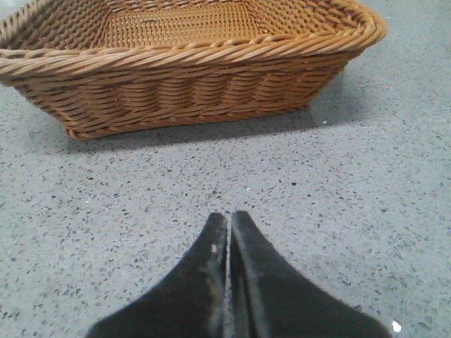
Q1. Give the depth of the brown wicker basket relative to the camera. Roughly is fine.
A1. 17 cm

